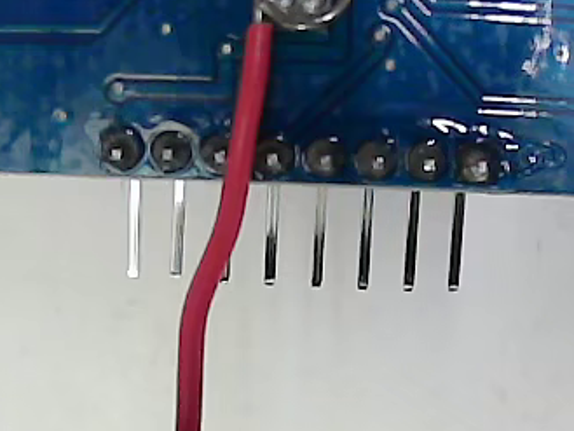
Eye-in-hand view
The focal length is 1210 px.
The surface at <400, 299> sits 21.2 cm from the camera.
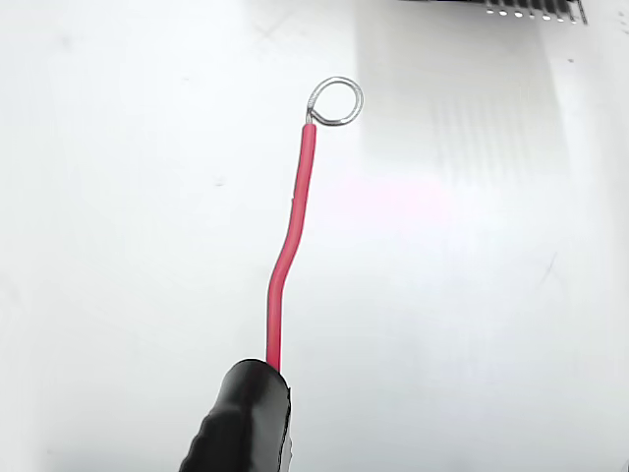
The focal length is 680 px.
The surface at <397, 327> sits 24.6 cm from the camera.
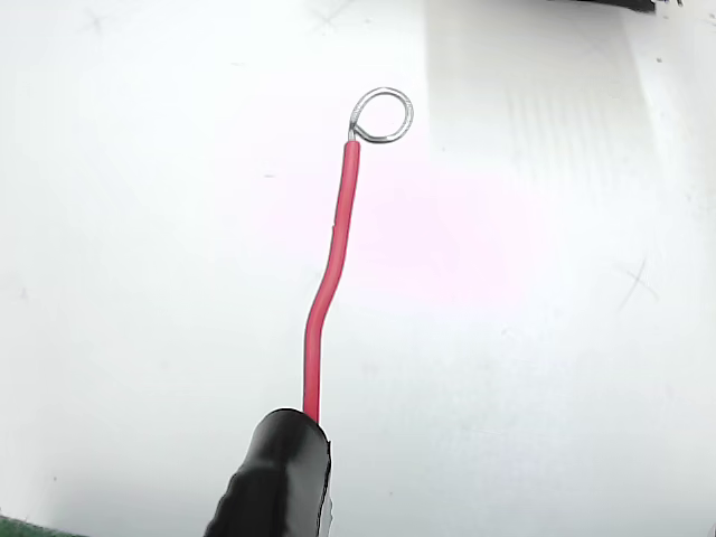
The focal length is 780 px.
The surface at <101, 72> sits 29.4 cm from the camera.
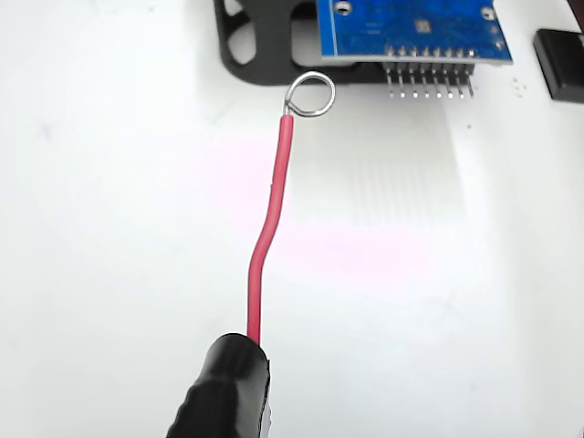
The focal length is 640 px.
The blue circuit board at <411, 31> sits 26.7 cm from the camera.
